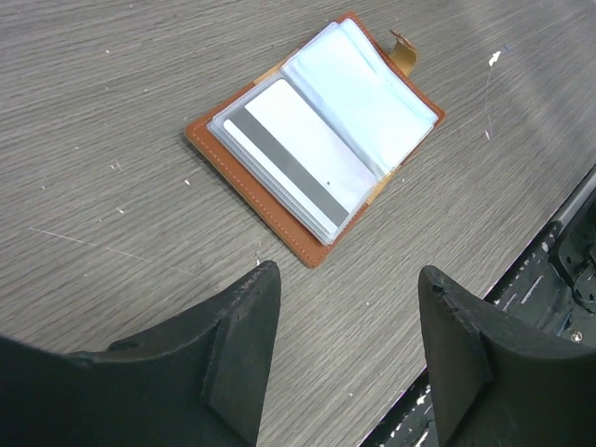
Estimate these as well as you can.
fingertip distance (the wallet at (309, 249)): 84 millimeters
